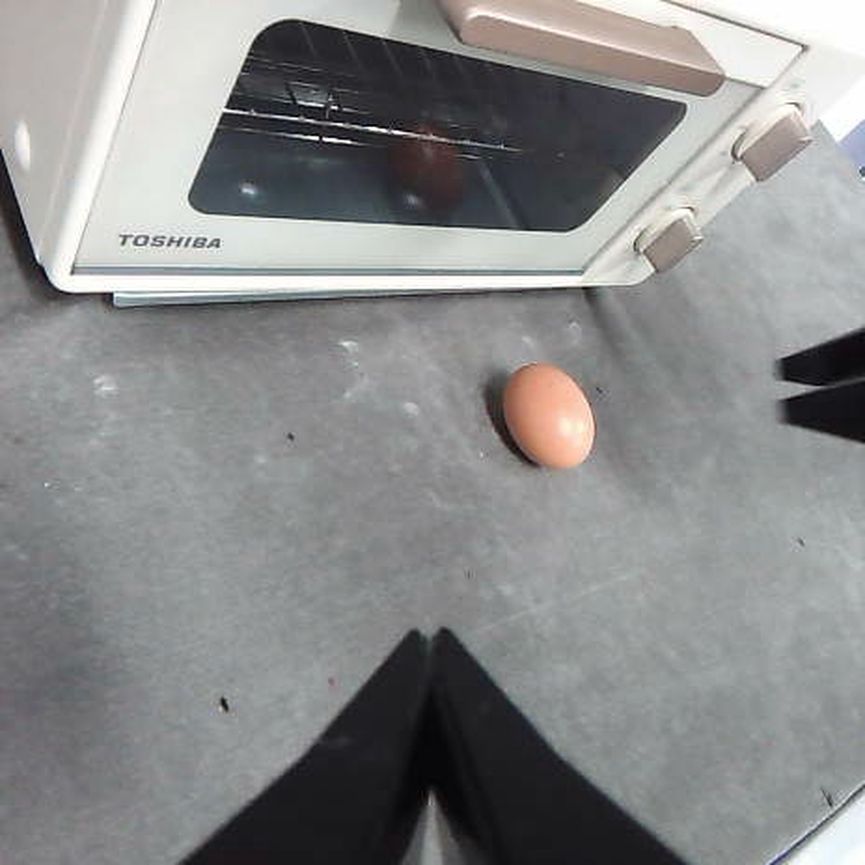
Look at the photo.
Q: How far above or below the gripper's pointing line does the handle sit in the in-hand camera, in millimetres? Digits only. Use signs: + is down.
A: -100
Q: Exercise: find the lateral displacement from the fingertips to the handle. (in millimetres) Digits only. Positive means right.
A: +41
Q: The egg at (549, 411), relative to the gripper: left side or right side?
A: right
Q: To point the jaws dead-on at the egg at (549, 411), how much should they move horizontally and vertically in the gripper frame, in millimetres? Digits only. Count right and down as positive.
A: (+60, +64)
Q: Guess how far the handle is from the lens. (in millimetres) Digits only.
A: 271
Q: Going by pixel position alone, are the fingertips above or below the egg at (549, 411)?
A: below
